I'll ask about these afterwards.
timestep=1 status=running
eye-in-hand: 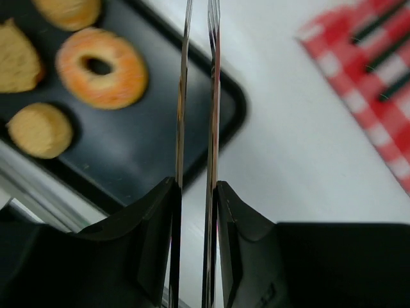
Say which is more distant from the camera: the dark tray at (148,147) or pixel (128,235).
The dark tray at (148,147).
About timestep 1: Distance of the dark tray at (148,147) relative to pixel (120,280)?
10.9 inches.
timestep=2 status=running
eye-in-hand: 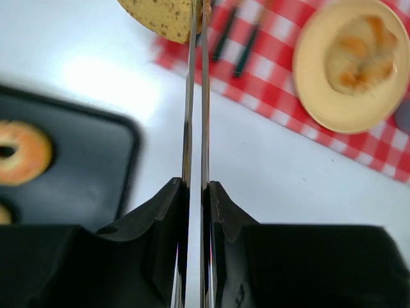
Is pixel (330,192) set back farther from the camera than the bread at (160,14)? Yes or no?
Yes.
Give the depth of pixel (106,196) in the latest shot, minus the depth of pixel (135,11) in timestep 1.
3.6 inches.
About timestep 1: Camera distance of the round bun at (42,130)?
11.3 inches.
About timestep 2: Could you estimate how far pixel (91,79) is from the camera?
13.8 inches.
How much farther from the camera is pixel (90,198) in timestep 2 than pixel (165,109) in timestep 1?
2.4 inches.
